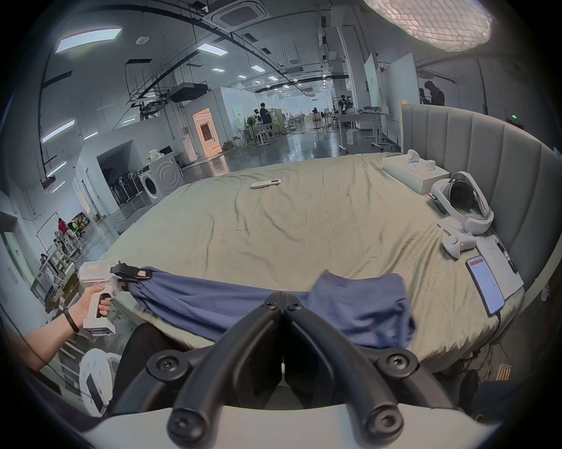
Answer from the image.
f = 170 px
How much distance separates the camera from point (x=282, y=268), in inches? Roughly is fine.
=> About 15 inches.
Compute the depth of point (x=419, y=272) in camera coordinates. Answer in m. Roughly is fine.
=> About 0.27 meters.
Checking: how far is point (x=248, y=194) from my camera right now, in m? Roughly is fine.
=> Roughly 0.79 meters from the viewpoint.
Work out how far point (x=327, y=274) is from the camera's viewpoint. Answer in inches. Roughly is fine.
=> Approximately 13 inches.
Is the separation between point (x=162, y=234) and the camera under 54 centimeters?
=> No
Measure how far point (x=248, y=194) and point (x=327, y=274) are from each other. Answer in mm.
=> My estimate is 573 millimeters.
